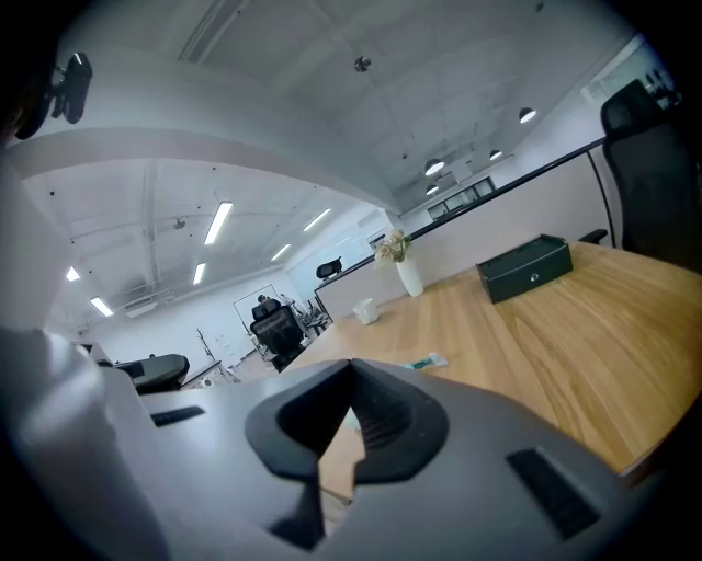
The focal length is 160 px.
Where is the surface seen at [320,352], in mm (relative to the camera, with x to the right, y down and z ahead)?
(-127, 314, 658)

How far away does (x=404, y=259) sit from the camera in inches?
27.43

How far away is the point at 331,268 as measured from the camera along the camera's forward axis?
5.396ft

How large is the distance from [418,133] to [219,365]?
616.8cm

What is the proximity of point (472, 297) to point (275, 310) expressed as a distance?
184.0cm

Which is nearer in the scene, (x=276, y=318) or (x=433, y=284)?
(x=433, y=284)

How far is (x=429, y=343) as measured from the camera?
36.8cm

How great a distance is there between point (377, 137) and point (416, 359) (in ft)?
13.821

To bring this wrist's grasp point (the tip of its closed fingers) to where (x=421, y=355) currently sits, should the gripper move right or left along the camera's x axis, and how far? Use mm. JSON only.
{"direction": "right", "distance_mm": 169}

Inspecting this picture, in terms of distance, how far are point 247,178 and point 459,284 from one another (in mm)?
3634

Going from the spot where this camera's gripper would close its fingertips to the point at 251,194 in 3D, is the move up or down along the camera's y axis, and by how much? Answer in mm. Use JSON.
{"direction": "up", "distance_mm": 1830}

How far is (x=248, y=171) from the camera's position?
7.981 feet

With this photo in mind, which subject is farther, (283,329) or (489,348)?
(283,329)

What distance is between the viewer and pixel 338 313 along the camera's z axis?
1048 mm

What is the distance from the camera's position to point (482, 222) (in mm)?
587

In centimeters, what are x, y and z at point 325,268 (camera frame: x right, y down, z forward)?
(-25.6, -8.7, 162.0)

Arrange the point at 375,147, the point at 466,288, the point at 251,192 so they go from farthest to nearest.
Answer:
the point at 375,147
the point at 251,192
the point at 466,288

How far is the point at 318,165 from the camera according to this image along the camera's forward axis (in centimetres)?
164.4

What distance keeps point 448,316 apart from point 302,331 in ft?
5.515

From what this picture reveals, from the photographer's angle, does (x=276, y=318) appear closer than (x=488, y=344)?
No

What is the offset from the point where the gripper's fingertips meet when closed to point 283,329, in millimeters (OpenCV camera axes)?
(-738, 516, 1605)

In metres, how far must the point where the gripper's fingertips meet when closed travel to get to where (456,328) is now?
0.373

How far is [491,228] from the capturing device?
57.4cm

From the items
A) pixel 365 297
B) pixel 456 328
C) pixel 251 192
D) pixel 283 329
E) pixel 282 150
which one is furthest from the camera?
pixel 251 192

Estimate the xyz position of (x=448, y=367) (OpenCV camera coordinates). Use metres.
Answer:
(0.184, 0.171, 0.266)

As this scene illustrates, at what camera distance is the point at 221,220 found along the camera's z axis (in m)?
2.286

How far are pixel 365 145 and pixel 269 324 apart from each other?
3.934m
